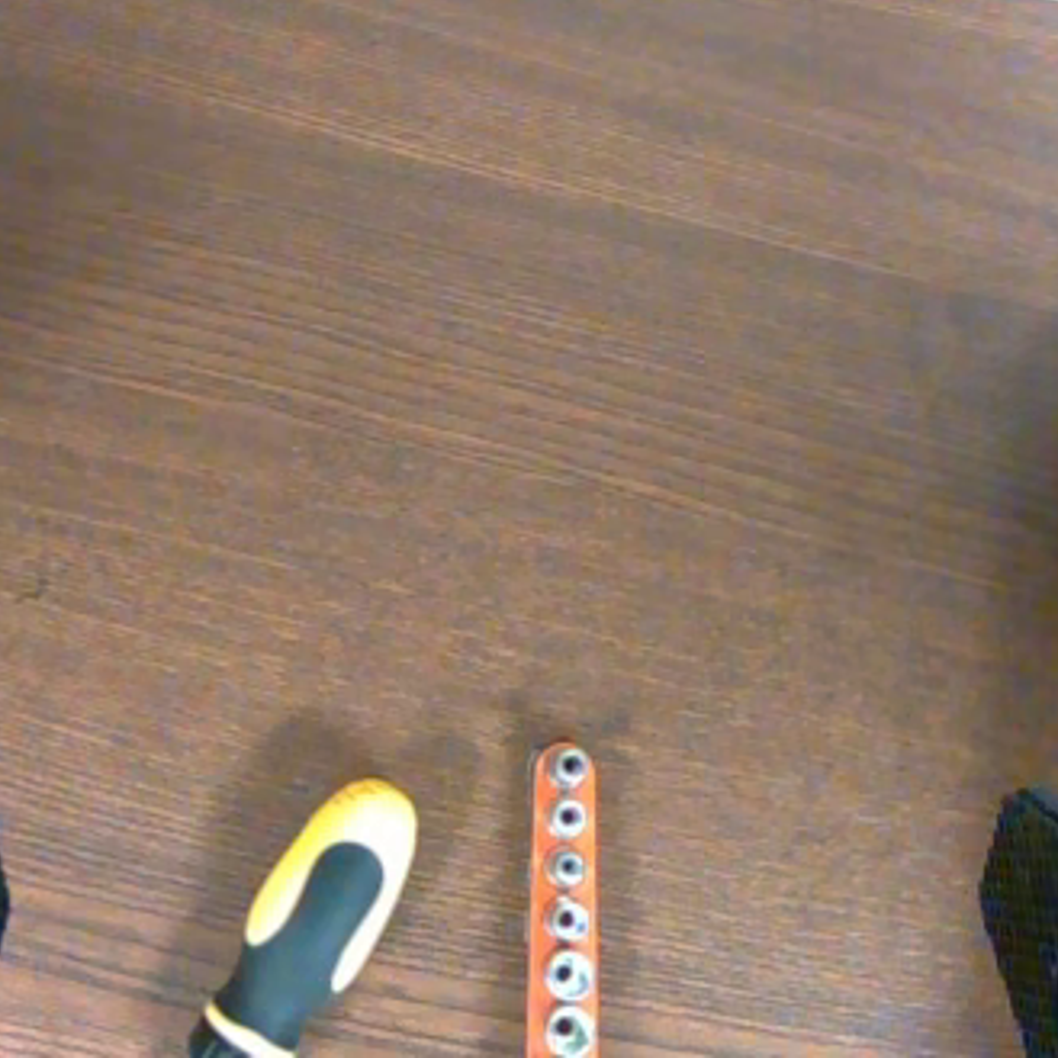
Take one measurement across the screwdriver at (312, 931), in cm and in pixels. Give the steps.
Real span ≈ 3.0 cm
Endpoints: (254, 902), (366, 958)
Span in the image = sqrt((366 - 254)^2 + (958 - 902)^2) = 125 px
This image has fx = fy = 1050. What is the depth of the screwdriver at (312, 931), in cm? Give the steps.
Depth = focal length * real span / span in the image = 1050 * 3.0 / 125 = 25.2 cm
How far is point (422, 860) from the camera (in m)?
0.279
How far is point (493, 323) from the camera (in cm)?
34.1
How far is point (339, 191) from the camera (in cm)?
35.3
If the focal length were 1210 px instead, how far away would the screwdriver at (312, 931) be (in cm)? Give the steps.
Depth = focal length * real span / span in the image = 1210 * 3.0 / 125 = 29.0 cm
